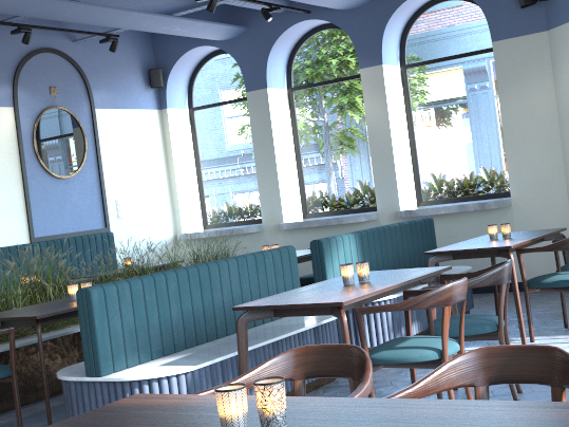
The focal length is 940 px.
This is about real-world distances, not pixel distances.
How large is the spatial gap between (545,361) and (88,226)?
29.4 ft

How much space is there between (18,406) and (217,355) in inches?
55.4

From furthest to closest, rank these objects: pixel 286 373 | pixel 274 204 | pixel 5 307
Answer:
pixel 274 204 > pixel 5 307 > pixel 286 373

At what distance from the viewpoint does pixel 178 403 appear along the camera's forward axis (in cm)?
274

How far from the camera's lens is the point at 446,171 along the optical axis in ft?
36.1

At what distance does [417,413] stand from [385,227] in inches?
238

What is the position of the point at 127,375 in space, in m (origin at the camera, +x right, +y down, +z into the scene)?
(-0.86, 0.89, 5.11)

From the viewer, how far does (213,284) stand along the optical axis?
609 cm

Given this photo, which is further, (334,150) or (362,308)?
(334,150)

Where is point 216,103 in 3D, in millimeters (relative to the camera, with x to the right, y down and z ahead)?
(-915, -1492, 12621)

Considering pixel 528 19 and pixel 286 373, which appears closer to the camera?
pixel 286 373

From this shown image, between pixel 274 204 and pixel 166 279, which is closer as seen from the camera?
pixel 166 279

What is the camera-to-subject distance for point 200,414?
8.38 ft

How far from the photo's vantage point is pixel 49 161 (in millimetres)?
10706

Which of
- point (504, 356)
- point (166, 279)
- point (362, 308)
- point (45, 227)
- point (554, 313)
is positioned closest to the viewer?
point (504, 356)

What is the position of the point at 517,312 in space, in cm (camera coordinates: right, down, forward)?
(171, 72, 695)

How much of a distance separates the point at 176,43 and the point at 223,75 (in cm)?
76

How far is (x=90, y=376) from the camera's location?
5197 mm

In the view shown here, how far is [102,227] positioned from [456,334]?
6.85 m

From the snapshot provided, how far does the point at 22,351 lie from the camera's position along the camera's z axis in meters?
6.96

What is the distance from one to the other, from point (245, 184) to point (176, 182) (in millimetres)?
923

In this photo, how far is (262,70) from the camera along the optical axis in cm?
1163

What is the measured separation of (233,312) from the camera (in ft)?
20.5
